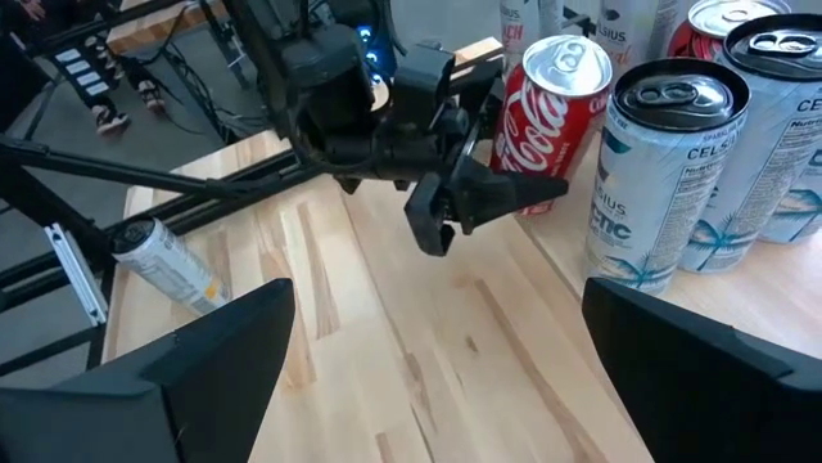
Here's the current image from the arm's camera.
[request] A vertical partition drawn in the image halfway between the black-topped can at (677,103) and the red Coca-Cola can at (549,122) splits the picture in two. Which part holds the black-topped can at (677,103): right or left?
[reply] right
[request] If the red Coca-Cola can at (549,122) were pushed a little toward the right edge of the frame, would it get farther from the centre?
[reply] yes
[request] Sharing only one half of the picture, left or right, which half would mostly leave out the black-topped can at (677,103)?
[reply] left
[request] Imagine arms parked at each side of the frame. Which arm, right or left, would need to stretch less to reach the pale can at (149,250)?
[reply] left
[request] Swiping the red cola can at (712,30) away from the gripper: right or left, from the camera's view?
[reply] right
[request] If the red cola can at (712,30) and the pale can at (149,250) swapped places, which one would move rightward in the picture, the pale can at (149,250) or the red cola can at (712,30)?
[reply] the pale can
